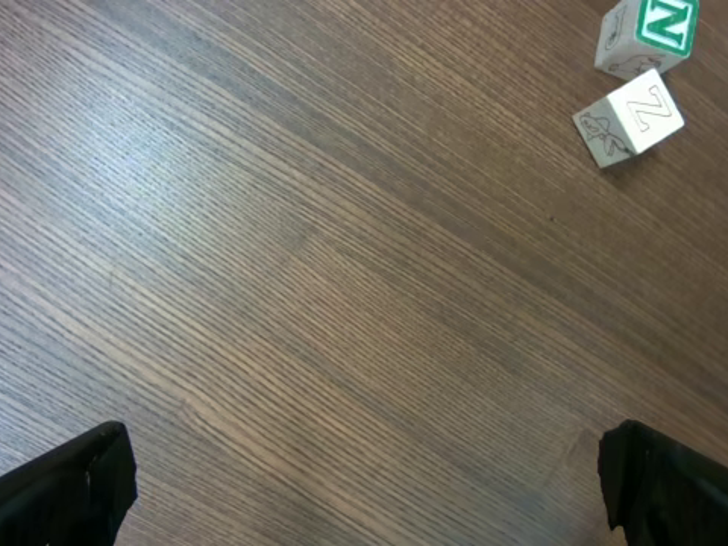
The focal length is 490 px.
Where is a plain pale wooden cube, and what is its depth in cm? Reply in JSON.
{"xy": [633, 119], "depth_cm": 22.4}
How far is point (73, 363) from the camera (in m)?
0.205
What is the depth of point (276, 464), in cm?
21.8
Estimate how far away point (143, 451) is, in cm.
20.8
